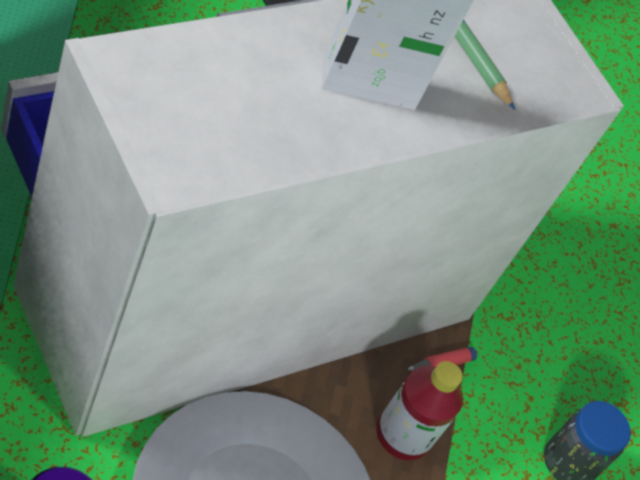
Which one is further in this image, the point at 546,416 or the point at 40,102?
the point at 546,416

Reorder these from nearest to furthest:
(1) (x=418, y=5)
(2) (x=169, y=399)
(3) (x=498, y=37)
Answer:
(1) (x=418, y=5), (3) (x=498, y=37), (2) (x=169, y=399)

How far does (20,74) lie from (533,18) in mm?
1718

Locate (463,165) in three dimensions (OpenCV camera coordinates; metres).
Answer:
(0.136, -0.071, 1.295)

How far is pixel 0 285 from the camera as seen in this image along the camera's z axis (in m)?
2.581

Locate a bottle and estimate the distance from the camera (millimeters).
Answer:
(421,411), 1449 millimeters

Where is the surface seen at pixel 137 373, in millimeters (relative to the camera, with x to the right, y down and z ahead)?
(-181, 132, 1357)

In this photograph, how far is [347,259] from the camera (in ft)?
4.447

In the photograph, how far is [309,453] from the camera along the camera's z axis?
4.875 feet

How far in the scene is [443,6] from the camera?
45.68 inches

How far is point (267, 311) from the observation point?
1.374 m

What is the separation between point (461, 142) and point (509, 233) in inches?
10.04

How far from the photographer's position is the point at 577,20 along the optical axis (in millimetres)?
2047

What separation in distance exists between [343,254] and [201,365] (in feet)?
0.653

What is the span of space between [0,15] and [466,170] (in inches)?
74.54

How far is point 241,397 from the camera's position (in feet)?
4.892

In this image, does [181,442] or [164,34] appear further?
[181,442]

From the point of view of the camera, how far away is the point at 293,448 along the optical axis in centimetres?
148.6
